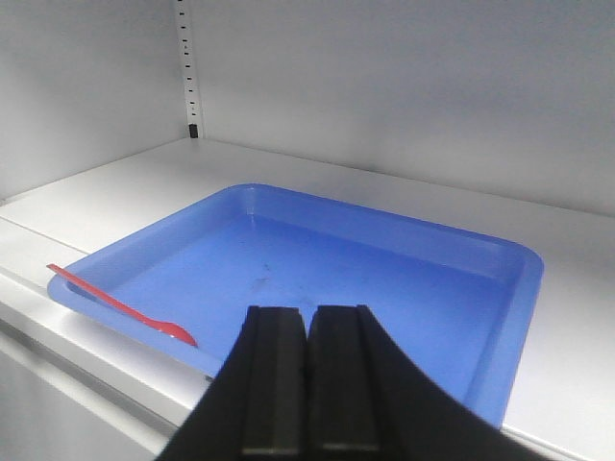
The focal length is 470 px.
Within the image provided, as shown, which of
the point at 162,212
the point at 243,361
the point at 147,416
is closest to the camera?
the point at 243,361

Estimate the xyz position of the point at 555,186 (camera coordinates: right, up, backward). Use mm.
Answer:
(290, 33, -555)

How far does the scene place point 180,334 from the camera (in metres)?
0.32

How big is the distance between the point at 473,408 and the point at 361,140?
472mm

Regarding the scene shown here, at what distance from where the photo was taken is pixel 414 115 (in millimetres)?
613

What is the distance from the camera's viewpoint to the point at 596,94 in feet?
1.64

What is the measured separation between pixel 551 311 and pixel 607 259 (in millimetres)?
120

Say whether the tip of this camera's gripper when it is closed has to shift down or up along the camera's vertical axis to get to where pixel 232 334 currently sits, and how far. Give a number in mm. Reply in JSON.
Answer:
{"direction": "down", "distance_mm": 53}

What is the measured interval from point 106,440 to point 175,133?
0.52 m

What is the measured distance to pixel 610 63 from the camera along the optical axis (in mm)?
483

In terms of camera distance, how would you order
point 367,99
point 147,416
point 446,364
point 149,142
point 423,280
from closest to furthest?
point 446,364, point 147,416, point 423,280, point 367,99, point 149,142

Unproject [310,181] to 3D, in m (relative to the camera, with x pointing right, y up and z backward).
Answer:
(0.006, 0.045, -0.624)

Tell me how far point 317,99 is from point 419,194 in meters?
0.21

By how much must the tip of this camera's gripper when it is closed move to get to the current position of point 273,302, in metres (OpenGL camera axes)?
(-0.025, -0.037, -0.244)

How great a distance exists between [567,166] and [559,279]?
0.19m

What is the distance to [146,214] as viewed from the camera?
0.53 meters

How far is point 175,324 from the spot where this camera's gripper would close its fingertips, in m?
0.24

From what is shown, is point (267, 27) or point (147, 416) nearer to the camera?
point (147, 416)

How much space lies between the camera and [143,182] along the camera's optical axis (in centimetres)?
62.3

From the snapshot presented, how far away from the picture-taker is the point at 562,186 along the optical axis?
1.810 feet

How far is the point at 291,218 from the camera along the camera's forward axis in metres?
0.49

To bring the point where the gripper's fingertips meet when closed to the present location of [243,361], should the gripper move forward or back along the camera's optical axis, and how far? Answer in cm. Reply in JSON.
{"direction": "back", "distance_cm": 2.3}

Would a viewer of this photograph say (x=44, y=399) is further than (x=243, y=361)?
Yes

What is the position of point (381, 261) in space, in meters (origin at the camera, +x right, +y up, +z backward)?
(0.067, -0.042, -0.423)

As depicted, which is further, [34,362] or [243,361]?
[34,362]

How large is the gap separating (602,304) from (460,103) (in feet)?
0.95

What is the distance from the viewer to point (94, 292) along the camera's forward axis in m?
0.36
